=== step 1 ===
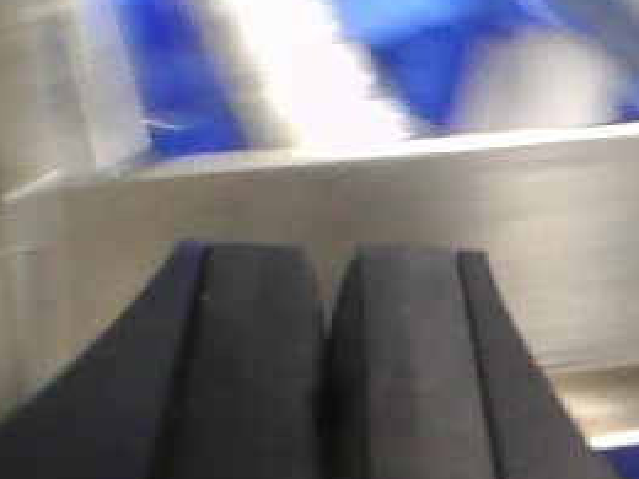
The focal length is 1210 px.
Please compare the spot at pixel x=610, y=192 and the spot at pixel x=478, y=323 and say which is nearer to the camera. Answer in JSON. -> {"result": "spot at pixel x=478, y=323"}
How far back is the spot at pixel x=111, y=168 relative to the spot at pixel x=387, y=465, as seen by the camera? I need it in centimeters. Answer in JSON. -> {"result_cm": 21.9}
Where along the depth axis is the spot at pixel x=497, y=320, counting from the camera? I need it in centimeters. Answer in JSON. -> {"result_cm": 10.5}
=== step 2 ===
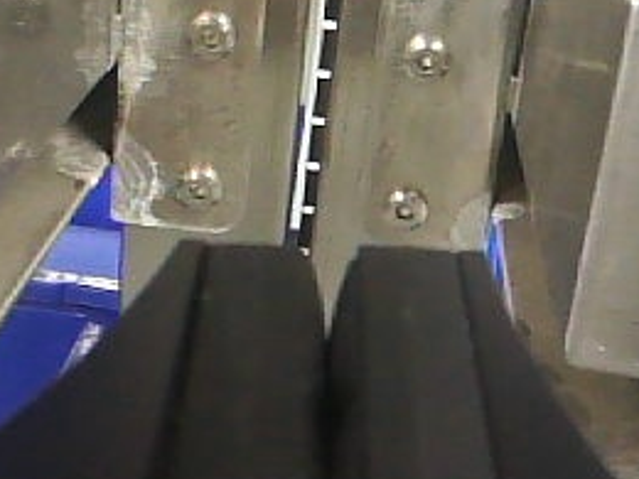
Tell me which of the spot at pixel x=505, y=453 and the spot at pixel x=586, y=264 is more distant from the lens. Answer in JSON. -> {"result": "spot at pixel x=586, y=264"}
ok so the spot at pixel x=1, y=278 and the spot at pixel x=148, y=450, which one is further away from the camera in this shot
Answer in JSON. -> {"result": "spot at pixel x=1, y=278"}
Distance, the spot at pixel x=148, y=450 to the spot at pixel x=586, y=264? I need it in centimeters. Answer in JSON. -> {"result_cm": 13.7}
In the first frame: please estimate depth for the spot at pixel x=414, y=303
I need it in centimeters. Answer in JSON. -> {"result_cm": 10.6}
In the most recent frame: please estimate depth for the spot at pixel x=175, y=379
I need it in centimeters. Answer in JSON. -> {"result_cm": 9.0}
